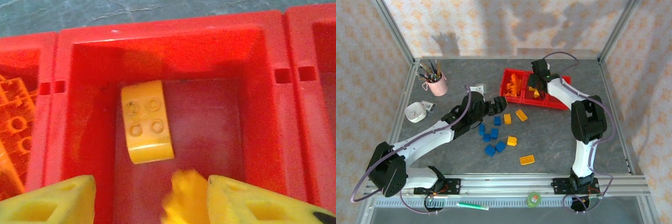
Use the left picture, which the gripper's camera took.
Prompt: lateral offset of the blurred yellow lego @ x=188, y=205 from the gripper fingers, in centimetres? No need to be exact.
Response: The side offset from the fingertips to the blurred yellow lego @ x=188, y=205 works out to 2 centimetres to the right.

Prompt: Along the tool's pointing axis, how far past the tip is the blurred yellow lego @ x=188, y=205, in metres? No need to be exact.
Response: Along the tool axis, the blurred yellow lego @ x=188, y=205 sits beyond the tool tip by 0.03 metres.

